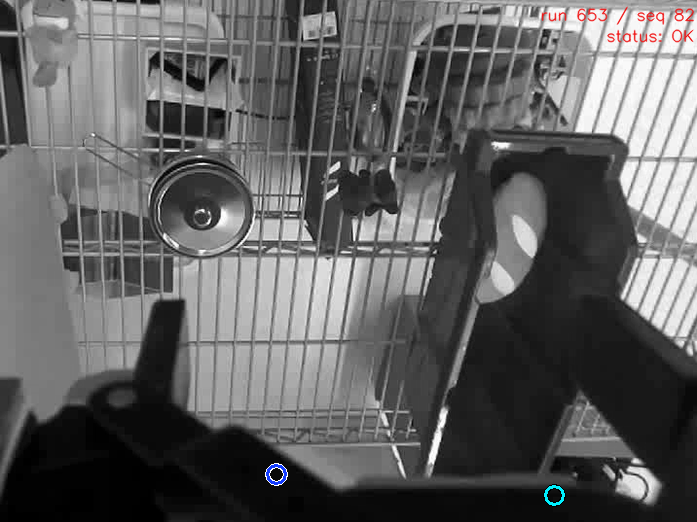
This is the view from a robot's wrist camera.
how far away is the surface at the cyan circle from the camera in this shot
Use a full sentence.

The surface at the cyan circle has a depth from the camera of 0.100m.

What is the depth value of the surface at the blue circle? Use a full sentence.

Seen from the camera, the surface at the blue circle lies at a depth of 0.090m.

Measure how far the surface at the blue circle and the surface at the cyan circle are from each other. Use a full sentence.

Going straight from the surface at the blue circle to the surface at the cyan circle covers 0.038m.

